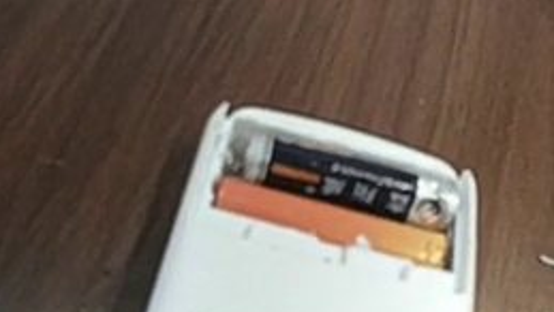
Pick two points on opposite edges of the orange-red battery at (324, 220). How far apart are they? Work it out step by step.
Physical span ≈ 4.3 cm
Opposite edges: (216, 193), (448, 253)
Span in the image = sqrt((448 - 216)^2 + (253 - 193)^2) = 240 px
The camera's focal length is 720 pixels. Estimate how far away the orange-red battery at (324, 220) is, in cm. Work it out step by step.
Distance = focal length * physical span / span in the image = 720 * 4.3 / 240 = 12.9 cm
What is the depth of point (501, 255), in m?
0.145
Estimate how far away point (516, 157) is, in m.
0.163
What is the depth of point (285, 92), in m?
0.163
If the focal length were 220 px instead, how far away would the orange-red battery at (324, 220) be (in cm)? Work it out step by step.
Distance = focal length * physical span / span in the image = 220 * 4.3 / 240 = 3.9 cm
